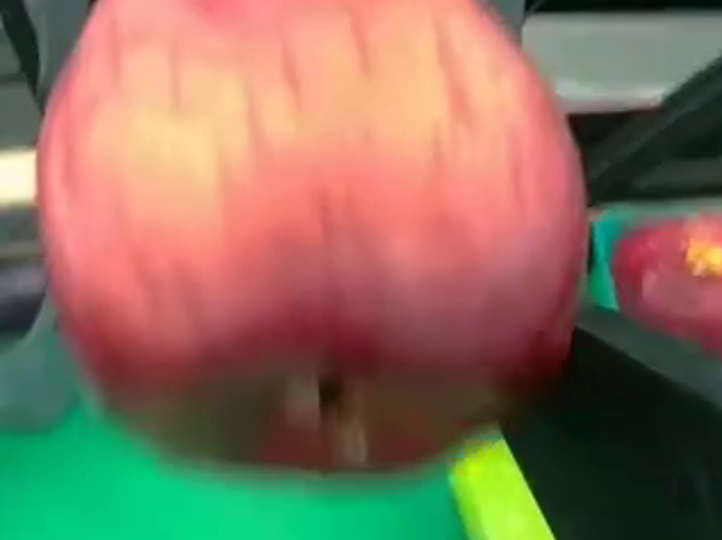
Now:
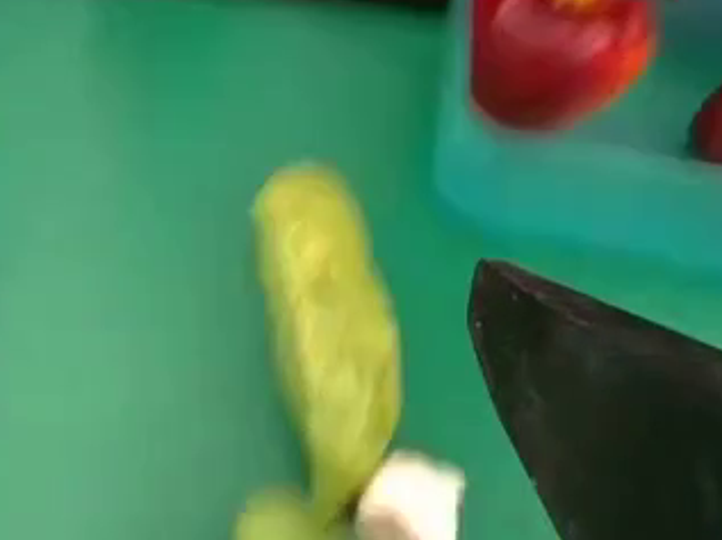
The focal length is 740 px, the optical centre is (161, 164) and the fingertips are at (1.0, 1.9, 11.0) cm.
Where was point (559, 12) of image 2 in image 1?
[701, 278]
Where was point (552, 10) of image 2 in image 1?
[694, 277]
